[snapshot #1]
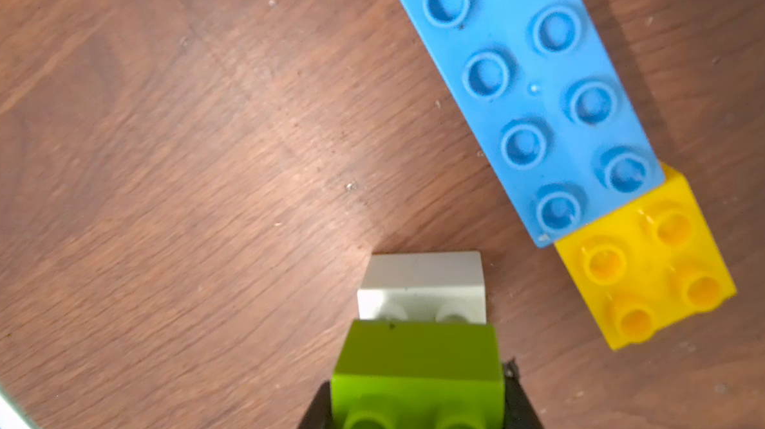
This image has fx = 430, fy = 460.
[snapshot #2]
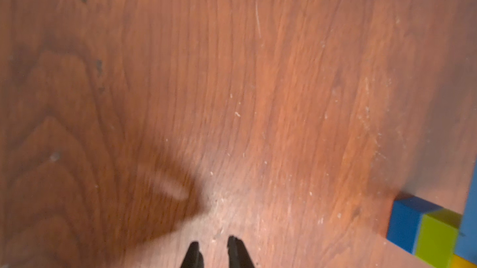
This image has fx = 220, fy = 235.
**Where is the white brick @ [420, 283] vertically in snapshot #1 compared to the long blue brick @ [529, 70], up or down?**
down

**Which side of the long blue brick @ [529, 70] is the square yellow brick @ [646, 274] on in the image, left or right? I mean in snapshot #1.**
right

